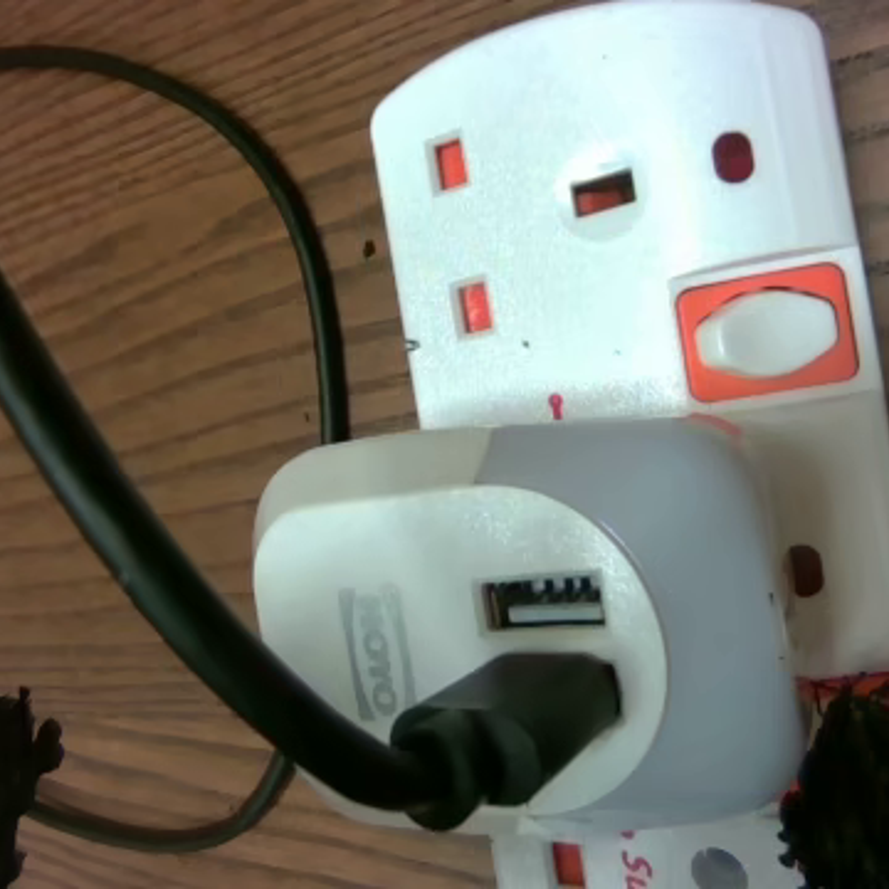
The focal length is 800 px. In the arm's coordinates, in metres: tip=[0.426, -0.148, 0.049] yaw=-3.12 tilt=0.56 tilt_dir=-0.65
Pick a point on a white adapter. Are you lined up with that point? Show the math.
White adapter: pixel (465, 544)
Spot straight below the gripper: (426, 735)
Offset right in the picture ≈ 0.006 m
Offset up in the picture ≈ 0.025 m
Picture right, in the arm's axes = (cos(yaw), sin(yaw)) = (cos(-3.12), sin(-3.12)) = (-1.000, -0.022)
Picture up, in the arm's axes = (-sin(yaw), cos(yaw)) = (0.022, -1.000)
Move = offset right × picture right + offset up × picture up = 0.006 × (-1.000, -0.022) + 0.025 × (0.022, -1.000) = (-0.005, -0.025) m
Goal = tip + move = (0.426, -0.148) + (-0.005, -0.025) = (0.421, -0.173) m
Length of the move = √((-0.005)² + (-0.025)²) = 0.025 m
Lined up (within 0.02 m)? 0.025 ≥ 0.02, so no
